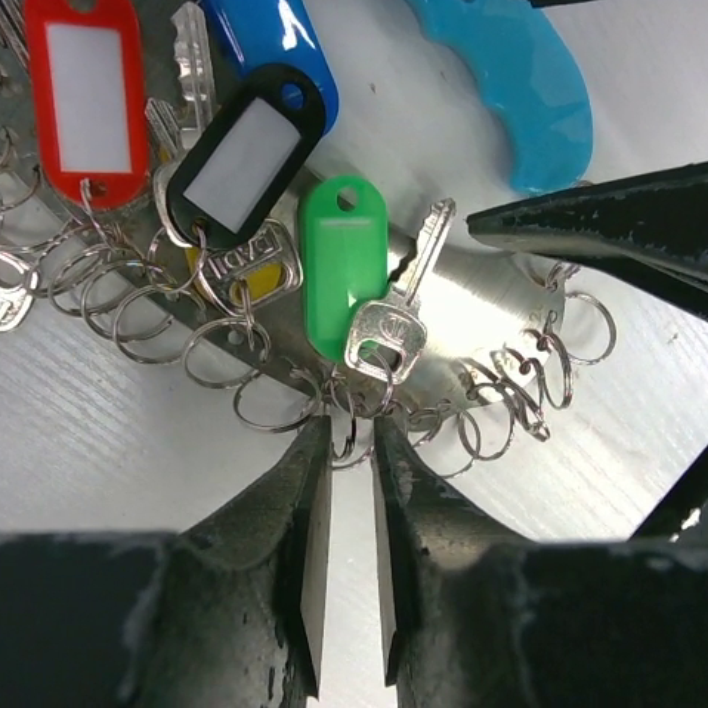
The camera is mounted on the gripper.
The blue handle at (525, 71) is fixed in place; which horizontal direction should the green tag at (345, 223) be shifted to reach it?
right
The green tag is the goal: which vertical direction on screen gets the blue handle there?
down
